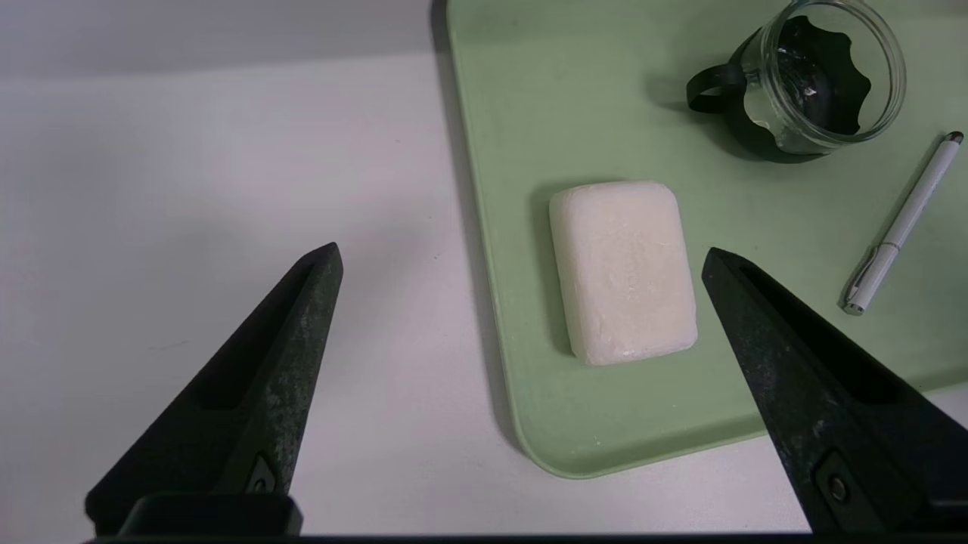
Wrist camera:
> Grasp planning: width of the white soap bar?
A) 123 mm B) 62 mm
B) 62 mm
